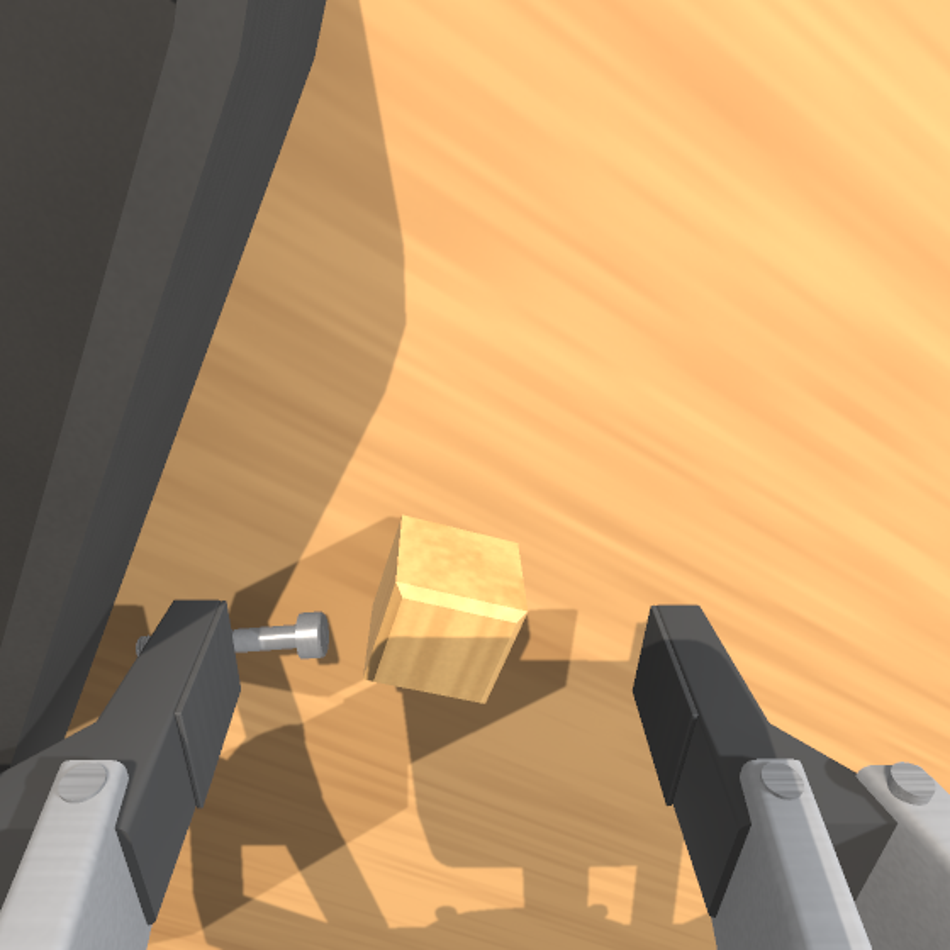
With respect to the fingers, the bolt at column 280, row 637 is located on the left.
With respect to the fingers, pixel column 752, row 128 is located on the right.
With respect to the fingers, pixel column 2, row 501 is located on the left.
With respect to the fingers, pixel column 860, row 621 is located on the right.
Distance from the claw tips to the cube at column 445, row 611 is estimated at 1.6 cm.
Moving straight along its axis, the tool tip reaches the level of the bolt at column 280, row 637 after 0.6 cm.
